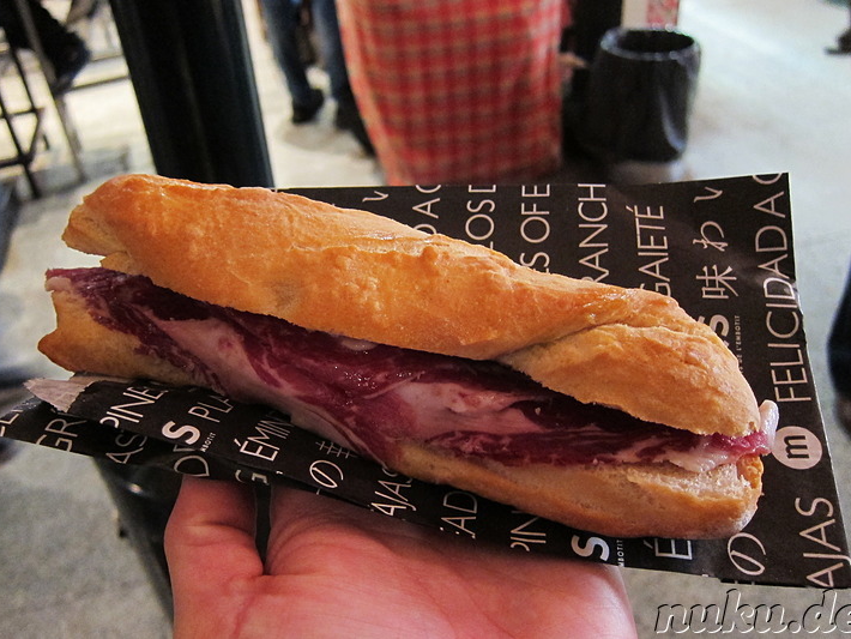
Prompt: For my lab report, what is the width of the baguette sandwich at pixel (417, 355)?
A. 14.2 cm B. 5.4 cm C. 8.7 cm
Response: B

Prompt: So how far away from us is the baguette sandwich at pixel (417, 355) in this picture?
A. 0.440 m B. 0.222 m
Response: B

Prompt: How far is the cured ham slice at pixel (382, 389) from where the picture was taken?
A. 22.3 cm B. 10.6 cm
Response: A

